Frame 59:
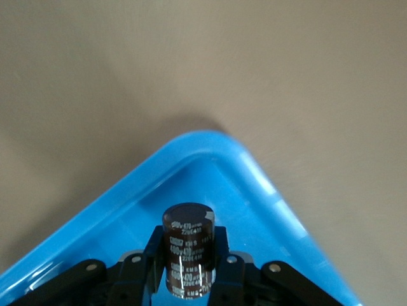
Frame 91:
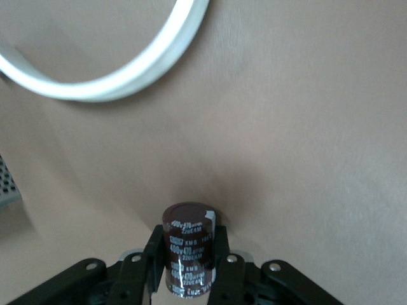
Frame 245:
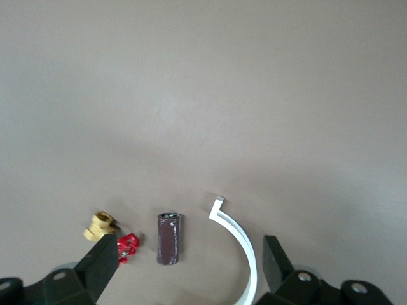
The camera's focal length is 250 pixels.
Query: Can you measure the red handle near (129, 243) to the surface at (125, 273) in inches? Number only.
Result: 2.5
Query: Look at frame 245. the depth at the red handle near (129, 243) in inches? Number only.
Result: 12.4
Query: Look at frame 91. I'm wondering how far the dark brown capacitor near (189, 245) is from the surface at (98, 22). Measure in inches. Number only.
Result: 5.7
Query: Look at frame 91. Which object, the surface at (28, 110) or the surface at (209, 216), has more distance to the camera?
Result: surface at (28, 110)
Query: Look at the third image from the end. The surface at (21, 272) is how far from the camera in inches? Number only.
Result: 6.5
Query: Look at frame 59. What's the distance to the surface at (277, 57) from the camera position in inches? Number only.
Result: 6.7
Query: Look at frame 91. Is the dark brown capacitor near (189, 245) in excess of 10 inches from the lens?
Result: no
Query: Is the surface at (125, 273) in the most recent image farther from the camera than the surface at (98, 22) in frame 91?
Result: yes
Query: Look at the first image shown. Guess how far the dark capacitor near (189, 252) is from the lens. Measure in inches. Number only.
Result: 5.1
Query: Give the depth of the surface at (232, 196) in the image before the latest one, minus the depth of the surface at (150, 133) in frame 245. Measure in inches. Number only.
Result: -7.0
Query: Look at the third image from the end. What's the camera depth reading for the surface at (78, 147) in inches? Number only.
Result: 7.1
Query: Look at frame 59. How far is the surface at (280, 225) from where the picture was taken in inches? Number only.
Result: 6.8
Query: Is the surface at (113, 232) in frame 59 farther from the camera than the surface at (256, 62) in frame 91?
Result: yes
